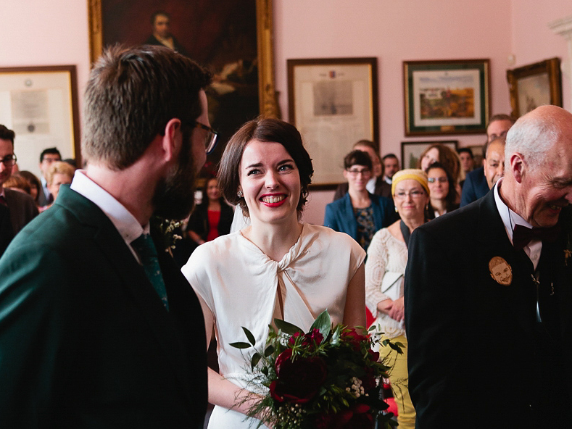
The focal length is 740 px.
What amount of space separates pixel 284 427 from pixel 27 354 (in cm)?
97

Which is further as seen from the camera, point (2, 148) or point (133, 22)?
point (133, 22)

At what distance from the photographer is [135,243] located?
153 cm

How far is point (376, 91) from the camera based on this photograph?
10857 mm

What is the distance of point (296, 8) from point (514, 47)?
10.8 ft

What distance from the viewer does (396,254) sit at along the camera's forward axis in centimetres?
464

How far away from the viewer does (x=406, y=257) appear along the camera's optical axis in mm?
4624

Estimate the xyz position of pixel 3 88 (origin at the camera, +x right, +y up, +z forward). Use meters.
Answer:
(-3.88, 1.74, 10.11)

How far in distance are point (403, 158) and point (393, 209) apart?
4.49 m

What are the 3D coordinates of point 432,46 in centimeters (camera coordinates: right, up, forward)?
(216, 247, 1093)

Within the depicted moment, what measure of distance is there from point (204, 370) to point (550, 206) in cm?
119

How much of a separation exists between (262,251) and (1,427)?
1330 millimetres

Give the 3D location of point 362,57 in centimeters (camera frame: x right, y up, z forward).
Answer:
(112, 229, 1080)

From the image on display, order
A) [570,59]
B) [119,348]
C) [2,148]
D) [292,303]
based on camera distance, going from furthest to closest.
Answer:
[570,59] → [2,148] → [292,303] → [119,348]

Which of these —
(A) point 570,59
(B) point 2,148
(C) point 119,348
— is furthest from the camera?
(A) point 570,59

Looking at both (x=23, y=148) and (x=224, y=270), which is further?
(x=23, y=148)

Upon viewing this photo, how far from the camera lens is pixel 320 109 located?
10.7 metres

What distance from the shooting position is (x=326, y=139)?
35.3 feet

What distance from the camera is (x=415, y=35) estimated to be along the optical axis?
10887 millimetres

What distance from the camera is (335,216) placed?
6.43 meters

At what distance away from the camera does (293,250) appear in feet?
8.12

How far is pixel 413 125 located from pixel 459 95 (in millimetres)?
827
